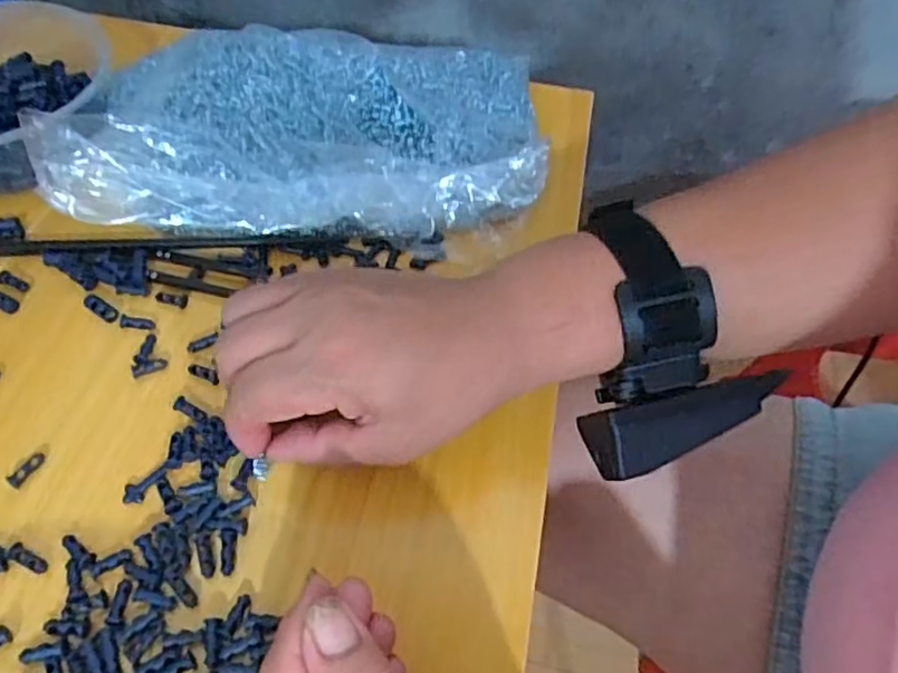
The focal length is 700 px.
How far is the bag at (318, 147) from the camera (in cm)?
39.9
